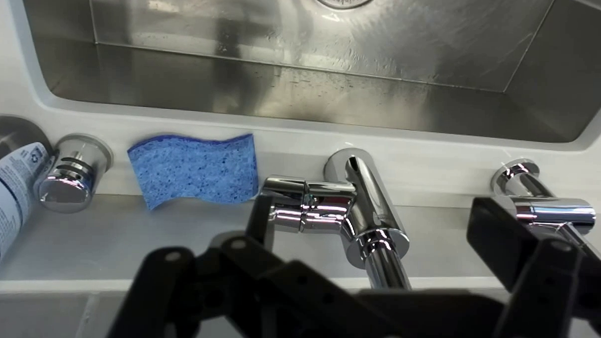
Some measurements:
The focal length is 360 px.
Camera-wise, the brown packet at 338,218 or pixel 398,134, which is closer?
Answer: No brown packet in view, so I can't say.
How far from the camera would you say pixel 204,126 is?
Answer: Depth: 33 cm.
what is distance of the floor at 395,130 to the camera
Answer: This photo doesn't show any floor.
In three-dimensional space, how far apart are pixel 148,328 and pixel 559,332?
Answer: Roughly 9 cm.
